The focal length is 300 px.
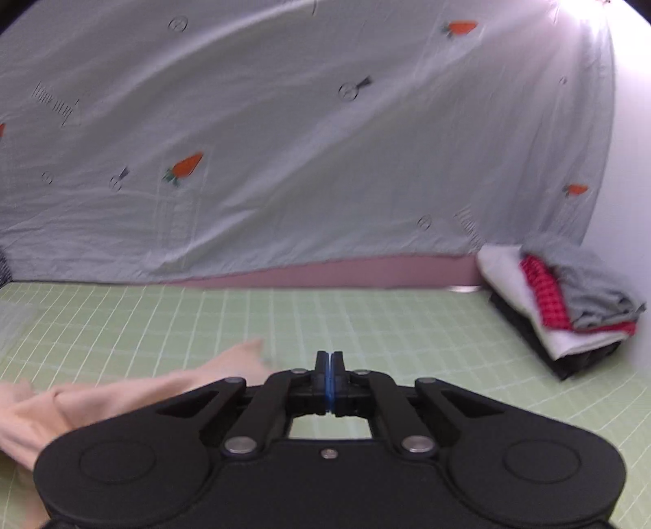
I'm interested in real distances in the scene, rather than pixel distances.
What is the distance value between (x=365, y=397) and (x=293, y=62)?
0.442 m

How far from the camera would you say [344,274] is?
55.6cm

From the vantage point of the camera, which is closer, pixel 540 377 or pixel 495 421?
pixel 495 421

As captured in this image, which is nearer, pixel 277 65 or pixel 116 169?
pixel 277 65

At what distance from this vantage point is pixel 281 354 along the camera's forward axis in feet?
1.259

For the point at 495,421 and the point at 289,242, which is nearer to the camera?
the point at 495,421

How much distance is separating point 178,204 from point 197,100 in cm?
17.2

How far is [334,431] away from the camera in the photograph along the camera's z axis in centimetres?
28.8

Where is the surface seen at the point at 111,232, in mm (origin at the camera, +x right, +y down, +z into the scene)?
(-404, -89, 441)

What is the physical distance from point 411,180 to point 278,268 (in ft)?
0.940

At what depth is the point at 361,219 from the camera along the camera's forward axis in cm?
53.6

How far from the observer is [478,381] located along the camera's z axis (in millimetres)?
370

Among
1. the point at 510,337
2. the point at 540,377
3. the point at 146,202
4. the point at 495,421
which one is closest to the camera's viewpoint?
the point at 495,421

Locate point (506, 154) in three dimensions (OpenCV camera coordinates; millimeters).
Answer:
(350, -255, 495)

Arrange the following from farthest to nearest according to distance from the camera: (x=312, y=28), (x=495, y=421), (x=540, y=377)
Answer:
(x=540, y=377) → (x=312, y=28) → (x=495, y=421)

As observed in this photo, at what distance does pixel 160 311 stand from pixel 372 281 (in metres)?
0.381

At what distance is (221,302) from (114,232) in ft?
0.821

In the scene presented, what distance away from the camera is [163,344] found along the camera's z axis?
1.184 feet

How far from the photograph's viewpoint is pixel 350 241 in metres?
0.547

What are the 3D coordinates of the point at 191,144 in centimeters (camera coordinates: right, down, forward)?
(-21.4, -20.9, 39.2)

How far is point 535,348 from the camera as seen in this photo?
43.3 cm

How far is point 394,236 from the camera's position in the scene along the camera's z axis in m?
0.563

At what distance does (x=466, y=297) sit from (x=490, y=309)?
0.190 ft
